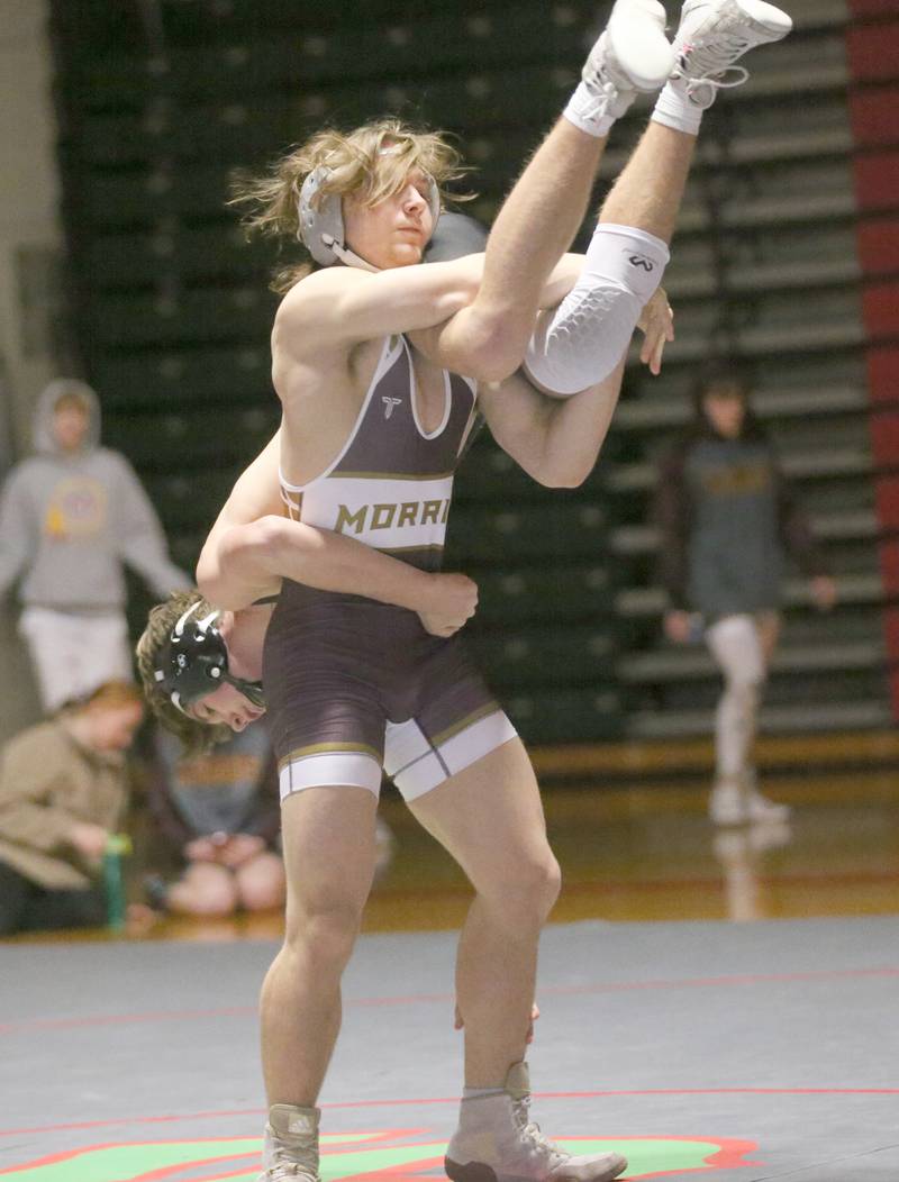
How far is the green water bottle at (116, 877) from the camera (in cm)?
1374.6
